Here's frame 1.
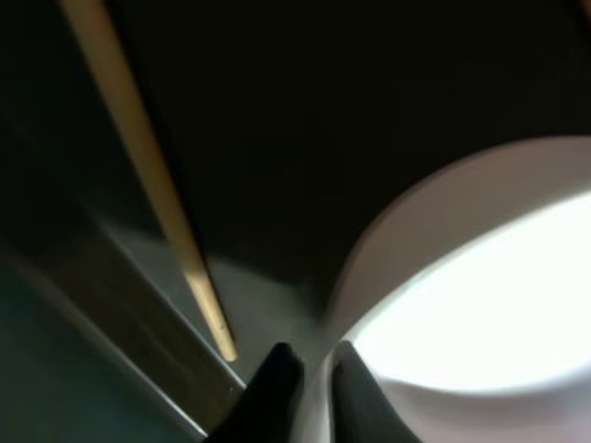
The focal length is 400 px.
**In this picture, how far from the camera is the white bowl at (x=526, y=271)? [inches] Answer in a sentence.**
That's 4 inches.

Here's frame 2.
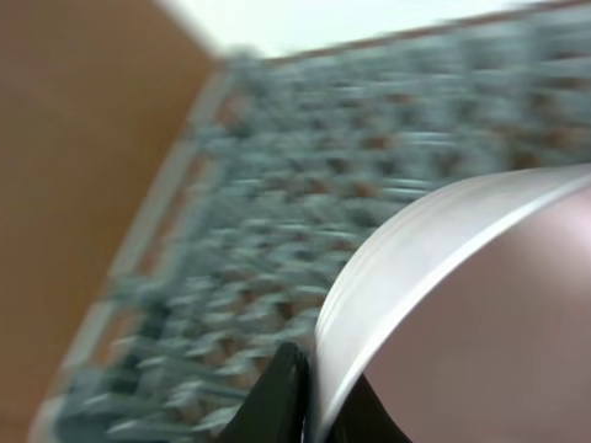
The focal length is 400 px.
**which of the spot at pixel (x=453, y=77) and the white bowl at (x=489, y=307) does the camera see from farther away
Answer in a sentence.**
The spot at pixel (x=453, y=77) is the farther one.

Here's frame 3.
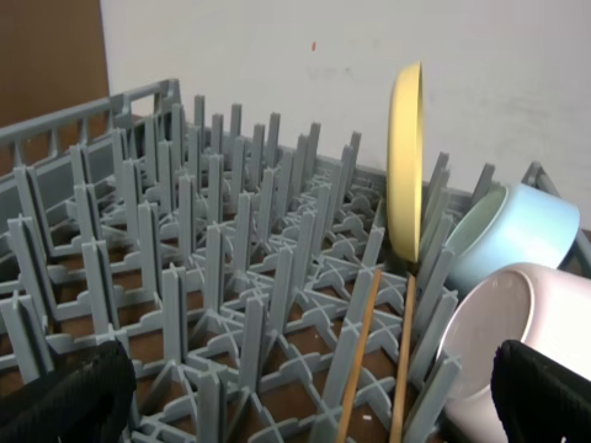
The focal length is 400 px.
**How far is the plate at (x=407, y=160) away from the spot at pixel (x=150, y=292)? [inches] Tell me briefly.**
9 inches or so.

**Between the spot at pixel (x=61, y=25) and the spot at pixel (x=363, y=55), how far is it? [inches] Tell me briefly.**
Best guess: 17 inches.

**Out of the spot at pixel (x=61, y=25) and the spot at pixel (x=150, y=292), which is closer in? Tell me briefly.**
The spot at pixel (x=150, y=292), I think.

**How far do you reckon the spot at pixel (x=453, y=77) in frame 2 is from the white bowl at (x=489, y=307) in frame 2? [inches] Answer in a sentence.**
My estimate is 12 inches.

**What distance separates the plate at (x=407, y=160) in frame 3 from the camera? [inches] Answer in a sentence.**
The plate at (x=407, y=160) in frame 3 sits about 12 inches away.

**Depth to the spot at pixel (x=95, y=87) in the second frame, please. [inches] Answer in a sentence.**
The camera is 22 inches from the spot at pixel (x=95, y=87) in the second frame.

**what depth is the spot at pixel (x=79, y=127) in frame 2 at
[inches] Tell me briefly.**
21 inches or so.

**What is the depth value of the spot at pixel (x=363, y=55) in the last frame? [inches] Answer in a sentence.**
I'd estimate 21 inches.

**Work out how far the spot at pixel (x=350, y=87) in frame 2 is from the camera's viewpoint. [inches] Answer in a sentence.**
Its depth is about 17 inches.

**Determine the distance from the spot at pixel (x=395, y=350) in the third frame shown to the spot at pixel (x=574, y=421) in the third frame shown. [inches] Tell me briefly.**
Somewhere around 10 inches.

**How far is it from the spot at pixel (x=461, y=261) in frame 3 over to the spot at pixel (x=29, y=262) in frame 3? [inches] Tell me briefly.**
12 inches or so.

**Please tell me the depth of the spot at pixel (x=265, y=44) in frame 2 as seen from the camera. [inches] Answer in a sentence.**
That's 23 inches.

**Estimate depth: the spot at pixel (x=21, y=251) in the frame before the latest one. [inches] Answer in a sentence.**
Its depth is about 20 inches.

